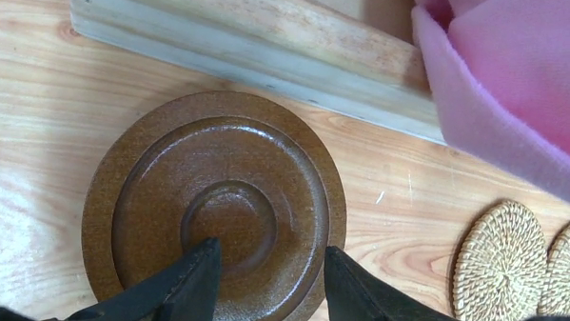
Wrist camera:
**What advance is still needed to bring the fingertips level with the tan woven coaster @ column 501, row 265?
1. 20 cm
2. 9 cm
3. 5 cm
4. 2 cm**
3.

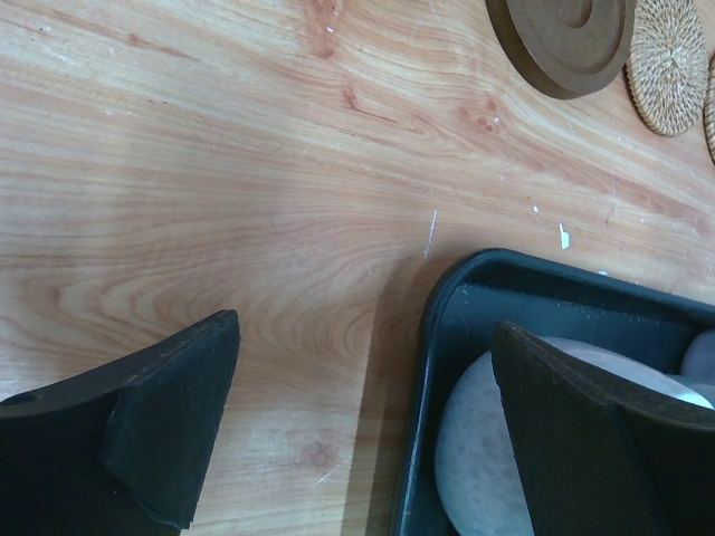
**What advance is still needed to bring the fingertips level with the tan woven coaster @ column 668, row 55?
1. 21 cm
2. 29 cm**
1.

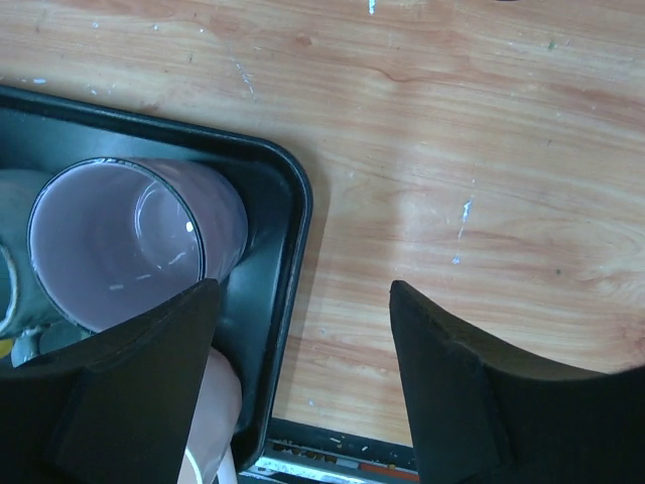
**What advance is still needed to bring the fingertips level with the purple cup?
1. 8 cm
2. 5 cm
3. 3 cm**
1.

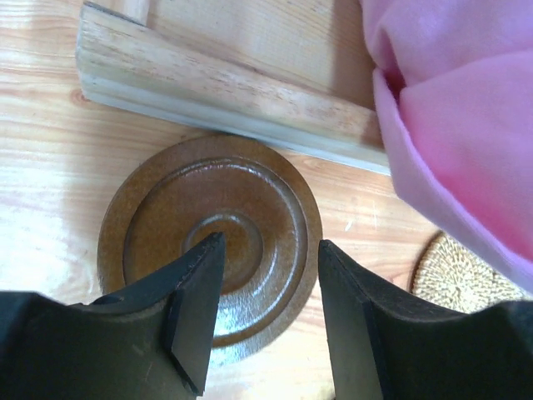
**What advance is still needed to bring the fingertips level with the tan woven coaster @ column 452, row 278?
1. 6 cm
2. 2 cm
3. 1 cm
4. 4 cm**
4.

